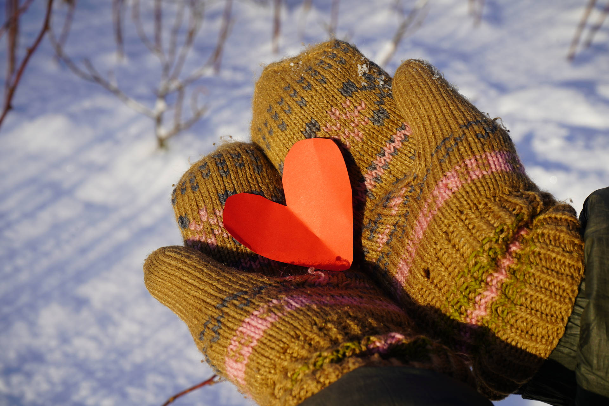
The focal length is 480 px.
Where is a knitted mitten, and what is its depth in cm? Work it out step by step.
Location: (434, 206)
Opposite edges: (303, 53), (556, 343)
Apparent size = √((556 - 303)² + (343 - 53)²) = 385 px
Physical size ≈ 21.1 cm
Distance = focal length · physical size / apparent size = 480 · 21.1 / 385 = 26.3 cm
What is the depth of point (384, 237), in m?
0.30
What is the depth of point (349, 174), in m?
0.32
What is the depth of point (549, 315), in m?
0.24
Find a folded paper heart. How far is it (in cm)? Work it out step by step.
Location: (302, 211)
Opposite edges: (256, 252), (346, 167)
Apparent size = √((346 - 256)² + (252 - 167)²) = 124 px
Physical size ≈ 8.0 cm
Distance = focal length · physical size / apparent size = 480 · 8.0 / 124 = 31.0 cm
